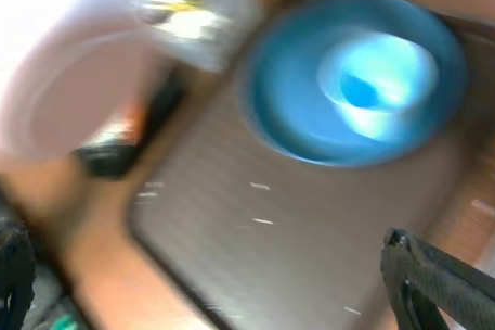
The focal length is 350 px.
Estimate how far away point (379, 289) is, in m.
0.31
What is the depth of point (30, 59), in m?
0.08
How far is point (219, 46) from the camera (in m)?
0.51
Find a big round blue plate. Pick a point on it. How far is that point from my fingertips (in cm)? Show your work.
Where the fingertips would meet: at (199, 262), depth ≈ 9.5 cm
Big round blue plate: at (296, 122), depth ≈ 40.5 cm
Forward = object depth − fingertip depth = 40.5 − 9.5 = 31.0 cm
Right of the fingertips ≈ 11.1 cm
Down from the fingertips ≈ -4.7 cm
Straight-line distance = √(forward² + right² + down²) = √(31.0² + 11.1² + (-4.7)²) = 33.3 cm
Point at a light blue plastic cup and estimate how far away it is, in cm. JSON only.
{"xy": [378, 70], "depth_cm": 32.7}
